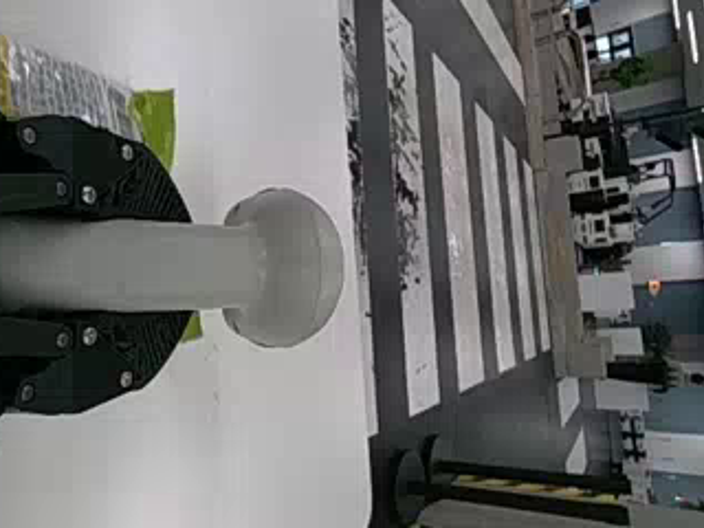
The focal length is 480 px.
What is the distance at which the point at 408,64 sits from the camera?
280.5 cm

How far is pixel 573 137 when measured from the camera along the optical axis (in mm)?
6168

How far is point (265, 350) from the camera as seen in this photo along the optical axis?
0.398 m

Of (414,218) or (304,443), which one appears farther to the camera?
(414,218)

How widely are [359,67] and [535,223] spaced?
4.263 metres

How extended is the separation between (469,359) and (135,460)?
10.209 feet

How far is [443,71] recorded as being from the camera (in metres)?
3.375

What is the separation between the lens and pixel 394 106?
2591 mm

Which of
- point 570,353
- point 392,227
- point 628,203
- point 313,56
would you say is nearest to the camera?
point 313,56

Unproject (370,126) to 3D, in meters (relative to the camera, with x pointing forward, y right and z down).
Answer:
(2.304, 0.087, -0.663)

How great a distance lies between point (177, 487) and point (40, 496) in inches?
3.48

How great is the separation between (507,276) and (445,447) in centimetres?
211.9

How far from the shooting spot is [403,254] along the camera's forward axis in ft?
8.159

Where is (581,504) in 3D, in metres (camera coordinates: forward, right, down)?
(1.808, 0.857, 0.902)

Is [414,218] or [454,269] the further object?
[454,269]

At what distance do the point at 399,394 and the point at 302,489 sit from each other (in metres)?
1.916

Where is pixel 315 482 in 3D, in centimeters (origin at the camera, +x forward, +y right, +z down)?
(43.7, -3.4, 20.1)

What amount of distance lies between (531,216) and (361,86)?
156.41 inches

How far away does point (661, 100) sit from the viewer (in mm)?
13266

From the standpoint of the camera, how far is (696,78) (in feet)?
35.509

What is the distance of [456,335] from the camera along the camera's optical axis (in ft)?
9.970

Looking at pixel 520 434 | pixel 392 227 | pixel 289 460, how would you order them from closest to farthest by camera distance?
pixel 289 460 < pixel 392 227 < pixel 520 434

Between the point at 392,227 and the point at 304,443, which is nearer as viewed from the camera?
the point at 304,443
